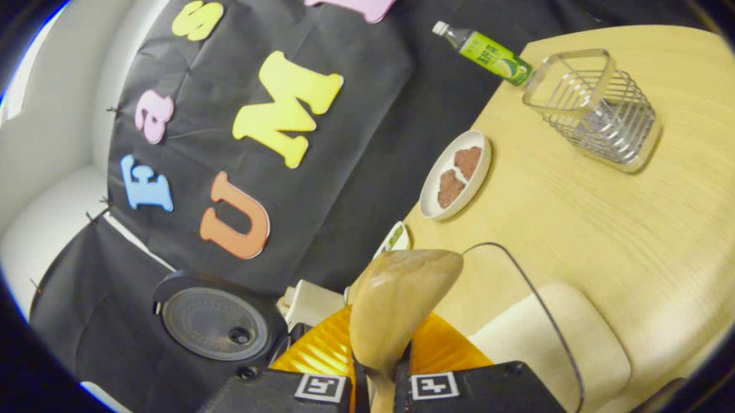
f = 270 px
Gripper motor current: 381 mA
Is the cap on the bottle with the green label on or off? The bottle's cap is on.
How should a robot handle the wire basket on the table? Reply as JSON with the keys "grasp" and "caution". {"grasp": "close the jaws on the handle or the top rim", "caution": "lift it slowly and keep it level so it does not tip or snag"}
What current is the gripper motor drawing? 381 mA
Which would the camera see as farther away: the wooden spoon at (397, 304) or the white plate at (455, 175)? the white plate
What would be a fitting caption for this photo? A gripper holds a wooden utensil beside a table with food and a wire basket, near a black cloth decorated with colourful letters.
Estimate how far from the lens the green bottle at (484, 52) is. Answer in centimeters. ~34.8 cm
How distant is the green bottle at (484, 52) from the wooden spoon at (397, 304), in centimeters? ~47.1 cm
